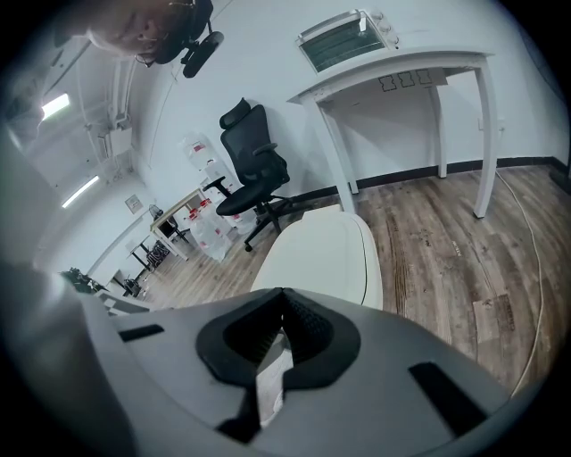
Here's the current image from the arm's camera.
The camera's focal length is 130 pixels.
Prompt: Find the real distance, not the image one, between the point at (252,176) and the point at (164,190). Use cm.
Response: It comes to 323 cm.

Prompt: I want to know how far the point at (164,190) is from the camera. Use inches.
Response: 106 in or so.

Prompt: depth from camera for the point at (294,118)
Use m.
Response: Close to 0.88 m.

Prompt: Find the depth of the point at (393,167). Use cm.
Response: I'd say 81 cm.

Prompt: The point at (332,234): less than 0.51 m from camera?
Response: yep

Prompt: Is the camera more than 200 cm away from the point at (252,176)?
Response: nope

